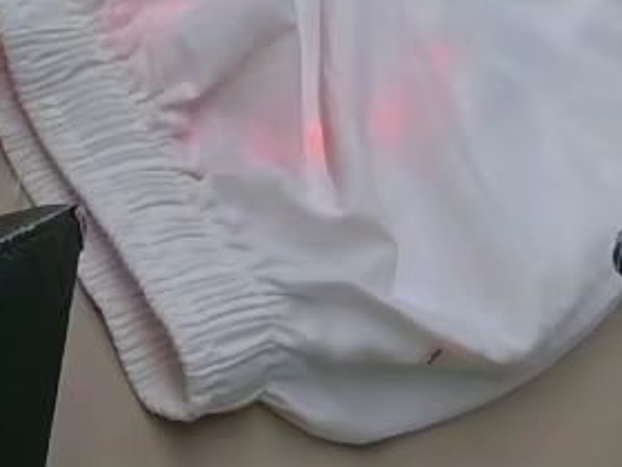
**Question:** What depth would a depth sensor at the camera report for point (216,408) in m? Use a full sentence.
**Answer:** Point (216,408) lies at roughly 0.193m from the camera.

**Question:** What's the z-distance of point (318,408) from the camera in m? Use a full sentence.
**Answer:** The distance between the lens and point (318,408) is 0.205m.

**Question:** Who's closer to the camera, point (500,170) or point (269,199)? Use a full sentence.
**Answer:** The nearer to the camera, of point (500,170) and point (269,199), is point (269,199).

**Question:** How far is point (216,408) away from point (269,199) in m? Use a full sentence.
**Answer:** A string stretched from point (216,408) to point (269,199) would measure 0.058m.

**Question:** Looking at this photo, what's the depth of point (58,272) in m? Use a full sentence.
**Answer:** Measured from the camera, point (58,272) is 0.092m away.

